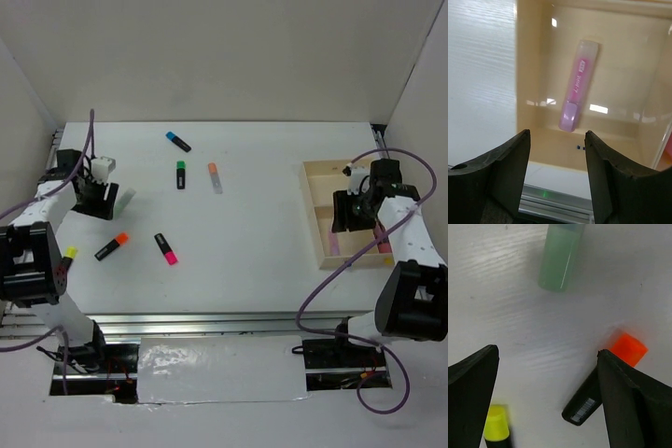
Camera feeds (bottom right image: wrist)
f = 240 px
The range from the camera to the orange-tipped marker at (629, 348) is 20 cm.
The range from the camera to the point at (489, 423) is 24 cm.
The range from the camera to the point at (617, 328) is 21 cm.
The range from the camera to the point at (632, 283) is 20 cm.
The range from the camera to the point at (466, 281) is 20 cm.
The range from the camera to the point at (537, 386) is 24 cm.
